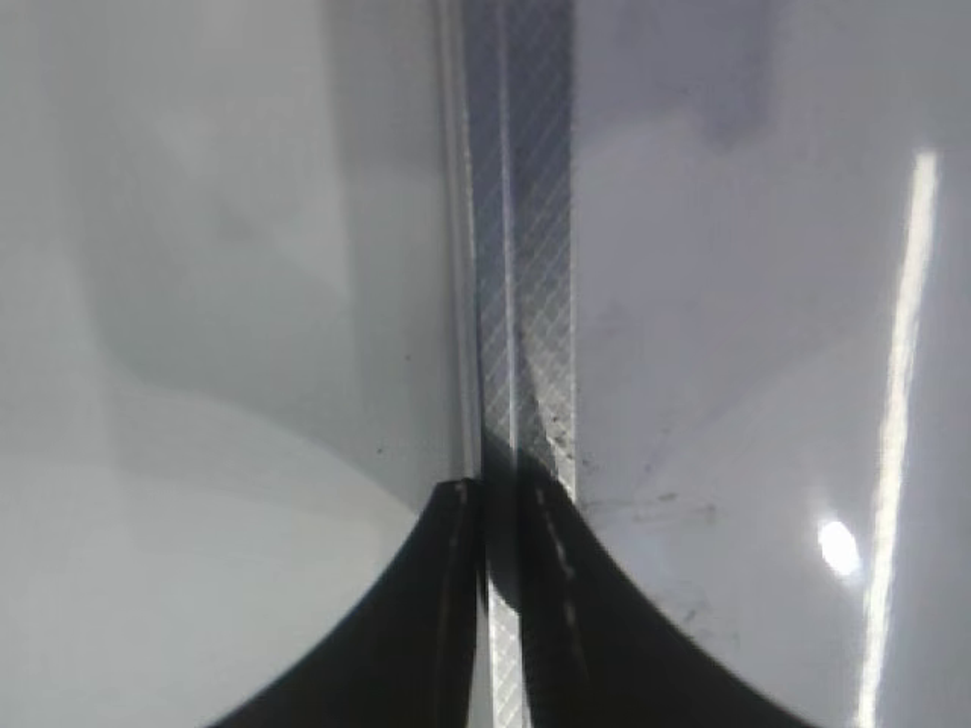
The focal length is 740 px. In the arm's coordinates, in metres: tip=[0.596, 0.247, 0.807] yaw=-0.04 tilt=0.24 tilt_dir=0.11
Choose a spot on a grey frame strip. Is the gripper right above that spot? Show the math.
Grey frame strip: at (524, 228)
Spot straight below the gripper: (499, 535)
Offset right in the picture ≈ 0.003 m
Offset up in the picture ≈ 0.050 m
Picture right, in the arm's axes = (cos(yaw), sin(yaw)) = (cos(-0.04), sin(-0.04)) = (0.999, -0.040)
Picture up, in the arm's axes = (-sin(yaw), cos(yaw)) = (0.040, 0.999)
Move = offset right × picture right + offset up × picture up = 0.003 × (0.999, -0.040) + 0.050 × (0.040, 0.999) = (0.005, 0.050) m
New position = tip + move = (0.596, 0.247) + (0.005, 0.050) = (0.601, 0.297) m
Length of the move = √(0.005² + 0.050²) = 0.050 m
Lined up (within 0.02 m)? 0.050 ≥ 0.02, so no
